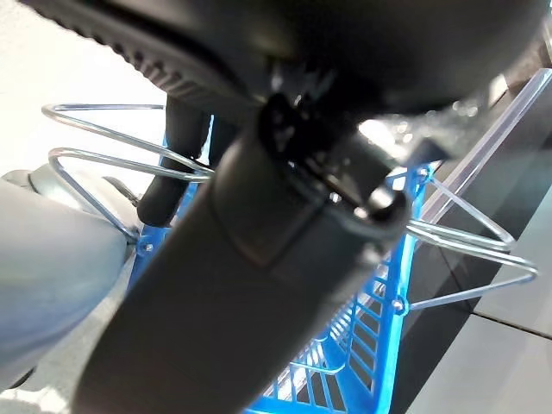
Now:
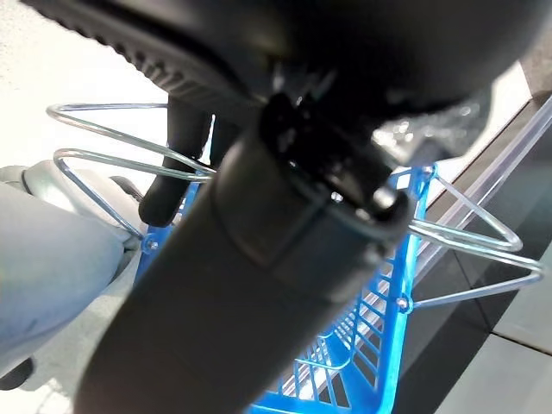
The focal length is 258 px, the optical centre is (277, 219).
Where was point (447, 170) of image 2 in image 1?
hidden
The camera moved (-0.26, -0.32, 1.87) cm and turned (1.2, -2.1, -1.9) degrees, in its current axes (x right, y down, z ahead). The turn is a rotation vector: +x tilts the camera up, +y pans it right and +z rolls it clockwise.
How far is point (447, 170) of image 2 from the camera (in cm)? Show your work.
Same point in image 1: hidden, so can't triangulate
Depth by eye ≈ 78.3 cm
